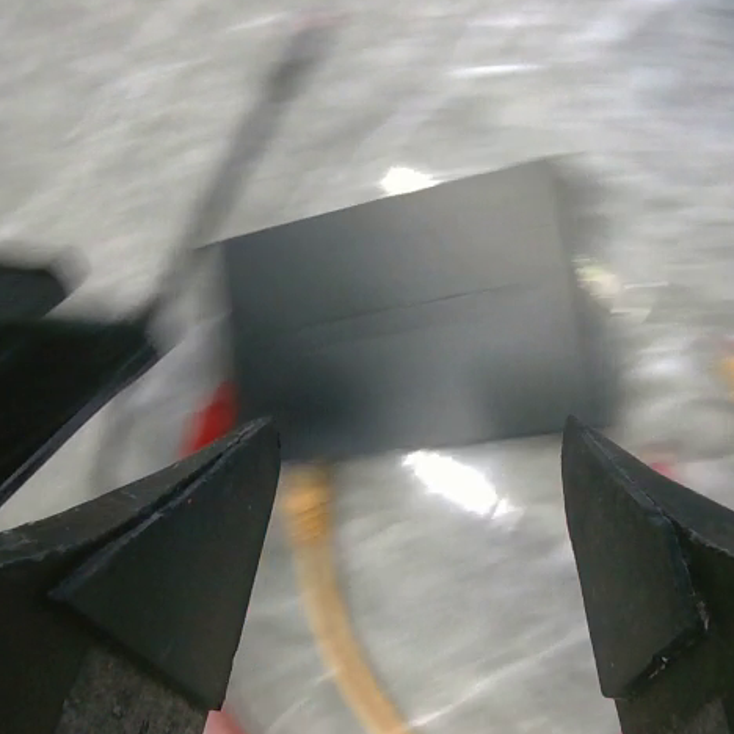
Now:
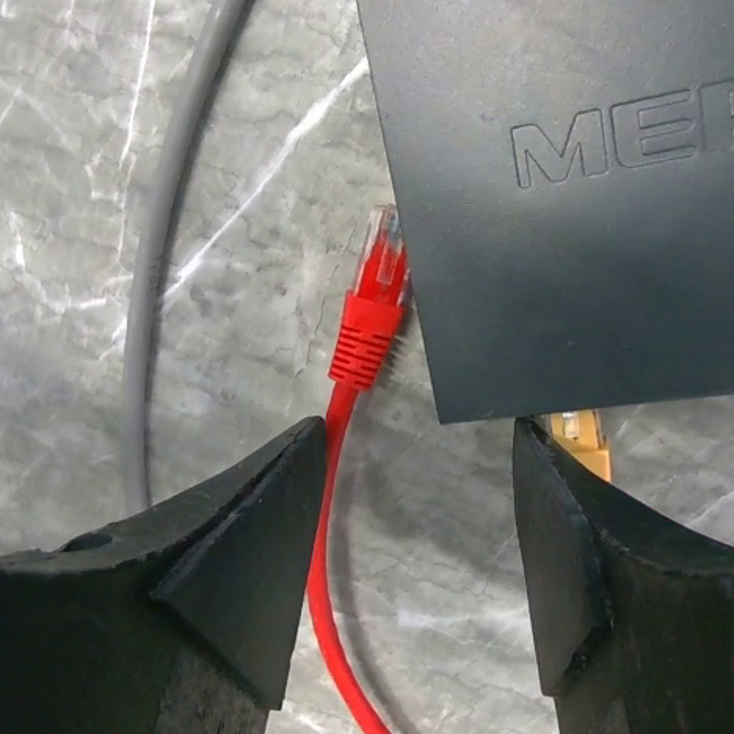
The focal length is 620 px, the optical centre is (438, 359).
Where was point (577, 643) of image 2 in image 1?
on the gripper
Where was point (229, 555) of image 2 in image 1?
on the gripper
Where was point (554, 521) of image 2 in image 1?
on the gripper
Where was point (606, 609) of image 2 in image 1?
on the gripper
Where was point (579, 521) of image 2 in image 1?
on the gripper
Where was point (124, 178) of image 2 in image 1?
hidden
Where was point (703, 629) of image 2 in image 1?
on the gripper
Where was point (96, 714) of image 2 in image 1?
on the gripper
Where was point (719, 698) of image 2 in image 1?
on the gripper
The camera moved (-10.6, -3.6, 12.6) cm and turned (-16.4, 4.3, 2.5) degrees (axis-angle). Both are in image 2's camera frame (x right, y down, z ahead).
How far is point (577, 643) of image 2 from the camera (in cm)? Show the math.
Match in image 1: it moves with the camera, so can't triangulate
Depth by eye: about 7.6 cm
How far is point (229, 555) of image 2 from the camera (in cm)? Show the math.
Match in image 1: it moves with the camera, so can't triangulate
Depth by eye: about 8.3 cm
